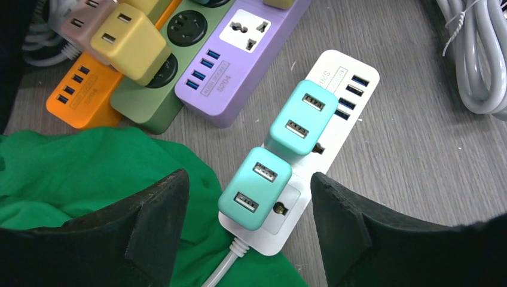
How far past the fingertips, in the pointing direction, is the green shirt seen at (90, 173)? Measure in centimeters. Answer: 2.7 centimeters
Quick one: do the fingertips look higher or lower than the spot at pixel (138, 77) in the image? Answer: lower
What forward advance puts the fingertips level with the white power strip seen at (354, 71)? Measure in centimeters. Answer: 8.6 centimeters
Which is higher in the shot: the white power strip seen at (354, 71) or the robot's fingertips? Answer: the white power strip seen at (354, 71)
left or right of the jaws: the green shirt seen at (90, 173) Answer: left
